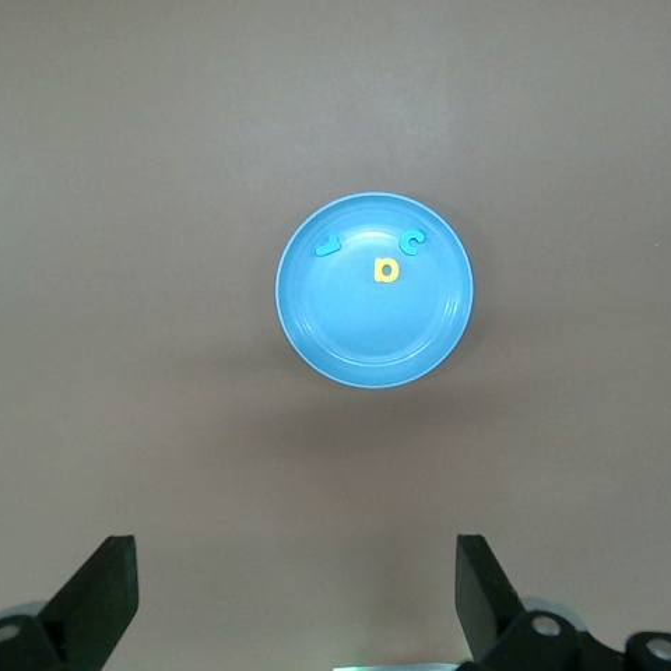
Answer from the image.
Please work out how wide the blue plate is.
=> 0.197 meters
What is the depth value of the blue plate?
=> 0.559 meters
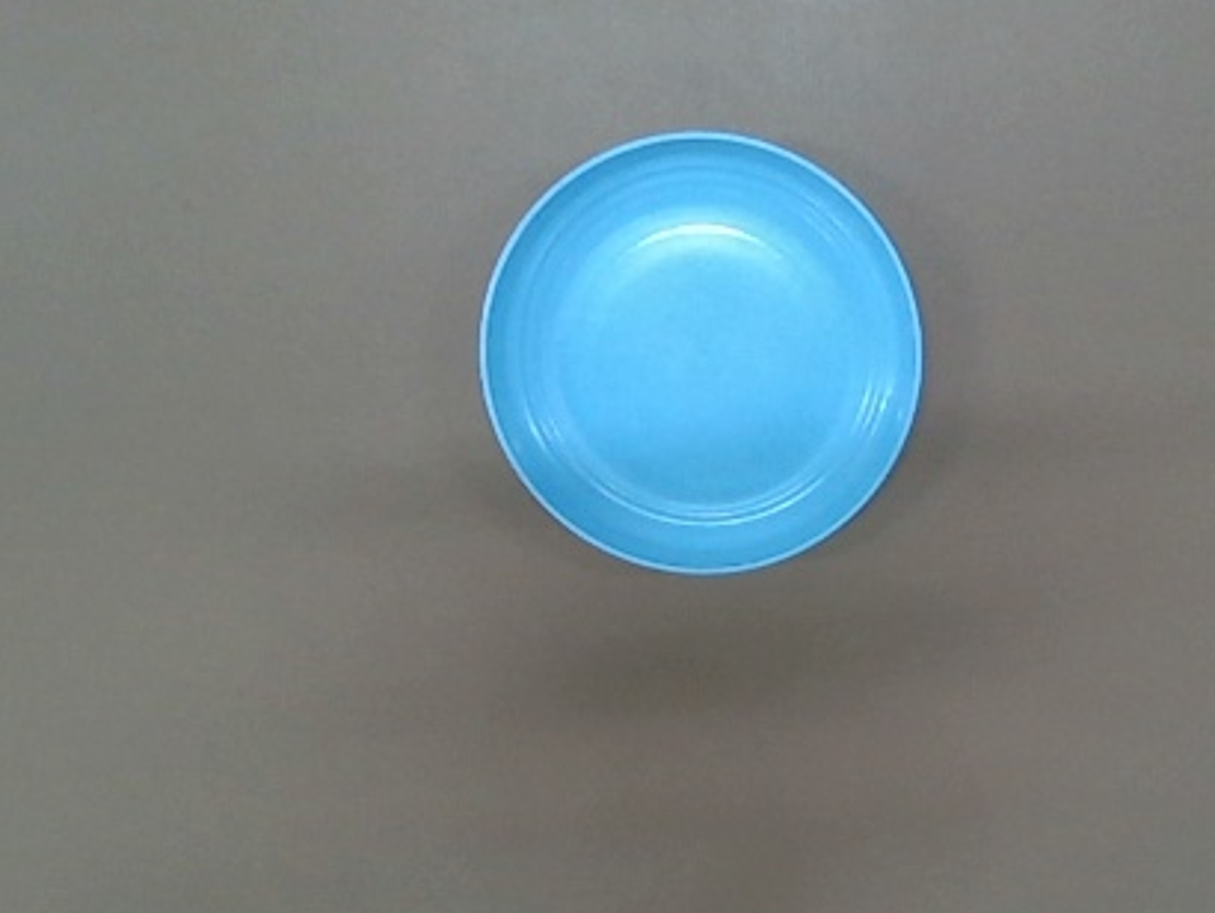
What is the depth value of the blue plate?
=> 0.527 meters
